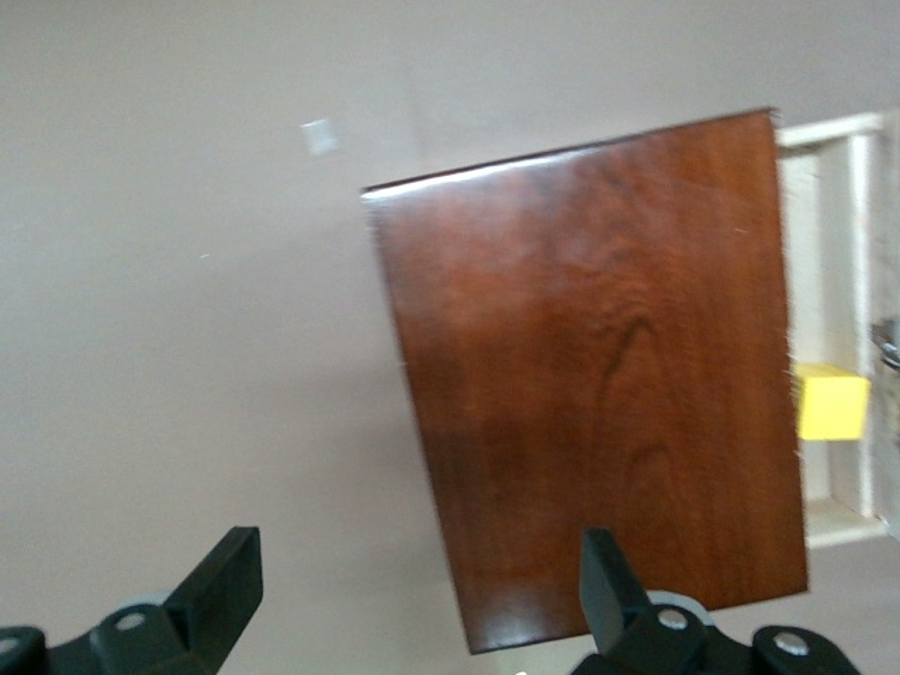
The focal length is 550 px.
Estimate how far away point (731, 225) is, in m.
0.341
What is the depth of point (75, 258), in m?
0.544
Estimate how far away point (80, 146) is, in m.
0.522
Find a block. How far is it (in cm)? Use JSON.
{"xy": [830, 402], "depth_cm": 41.2}
